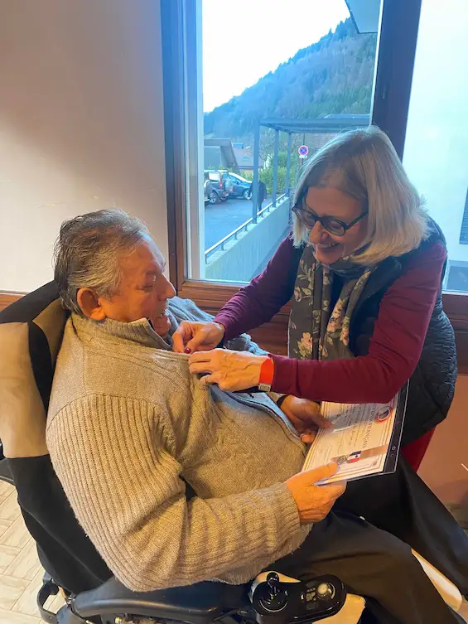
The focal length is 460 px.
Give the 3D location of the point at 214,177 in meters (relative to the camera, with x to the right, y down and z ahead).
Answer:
(-0.08, -0.52, 1.82)

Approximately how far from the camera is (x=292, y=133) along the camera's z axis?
1672 millimetres

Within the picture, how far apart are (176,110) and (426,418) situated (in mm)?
1250

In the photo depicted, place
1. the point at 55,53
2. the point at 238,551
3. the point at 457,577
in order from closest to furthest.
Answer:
1. the point at 238,551
2. the point at 457,577
3. the point at 55,53

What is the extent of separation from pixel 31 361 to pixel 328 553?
2.39ft

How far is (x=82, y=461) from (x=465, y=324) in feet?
4.34

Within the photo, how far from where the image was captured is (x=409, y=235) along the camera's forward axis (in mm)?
1062

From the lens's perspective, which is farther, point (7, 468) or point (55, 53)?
point (55, 53)

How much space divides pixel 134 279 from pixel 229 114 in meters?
1.01

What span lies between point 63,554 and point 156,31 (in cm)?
152

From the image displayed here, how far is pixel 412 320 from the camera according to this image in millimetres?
1053

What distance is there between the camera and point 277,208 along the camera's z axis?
1.76 meters

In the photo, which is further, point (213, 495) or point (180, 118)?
point (180, 118)

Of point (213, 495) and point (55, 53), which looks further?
point (55, 53)

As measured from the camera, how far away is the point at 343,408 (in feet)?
4.05

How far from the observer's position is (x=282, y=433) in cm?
115

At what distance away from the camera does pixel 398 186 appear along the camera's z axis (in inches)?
42.1

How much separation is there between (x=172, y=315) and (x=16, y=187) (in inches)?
38.6

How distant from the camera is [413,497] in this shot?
1169 mm

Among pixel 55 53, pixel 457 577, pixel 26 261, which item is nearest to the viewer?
pixel 457 577

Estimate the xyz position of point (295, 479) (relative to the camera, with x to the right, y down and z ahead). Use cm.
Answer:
(13, 35, 96)

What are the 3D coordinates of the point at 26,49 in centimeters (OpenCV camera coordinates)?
(-72, -90, 160)

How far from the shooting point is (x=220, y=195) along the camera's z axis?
73.5 inches
